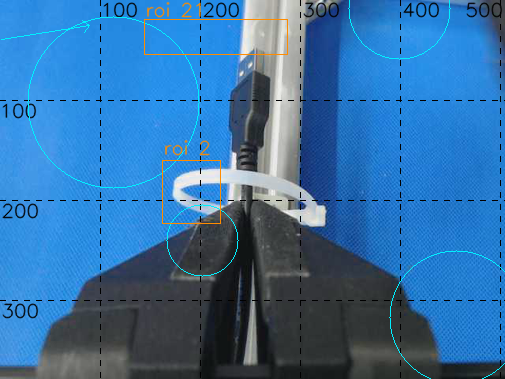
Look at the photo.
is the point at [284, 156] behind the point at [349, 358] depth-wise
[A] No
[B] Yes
B
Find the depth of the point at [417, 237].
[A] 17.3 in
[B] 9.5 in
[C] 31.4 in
B
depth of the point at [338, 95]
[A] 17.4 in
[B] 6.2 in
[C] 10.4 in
C
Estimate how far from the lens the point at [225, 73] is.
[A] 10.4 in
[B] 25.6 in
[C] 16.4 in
A
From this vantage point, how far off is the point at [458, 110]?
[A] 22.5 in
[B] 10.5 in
B
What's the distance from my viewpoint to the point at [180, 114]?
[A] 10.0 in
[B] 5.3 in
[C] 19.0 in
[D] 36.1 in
A
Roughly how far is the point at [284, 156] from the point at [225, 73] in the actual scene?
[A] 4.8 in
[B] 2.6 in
B
